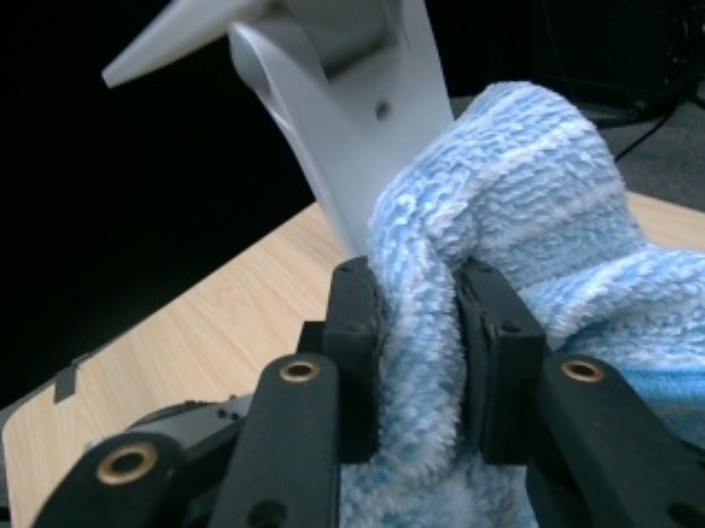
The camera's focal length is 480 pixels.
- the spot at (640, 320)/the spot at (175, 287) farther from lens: the spot at (175, 287)
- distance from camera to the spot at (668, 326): 0.090 m
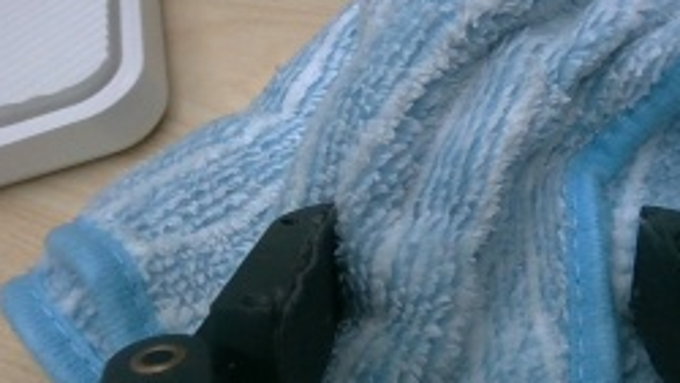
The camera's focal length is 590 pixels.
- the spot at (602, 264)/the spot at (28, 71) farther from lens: the spot at (28, 71)
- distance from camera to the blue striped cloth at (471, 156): 0.086 m
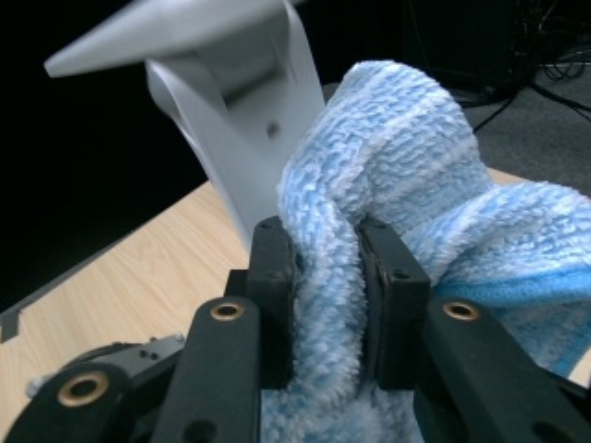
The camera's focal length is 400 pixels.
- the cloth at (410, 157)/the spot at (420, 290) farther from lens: the cloth at (410, 157)
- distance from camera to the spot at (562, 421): 0.046 m
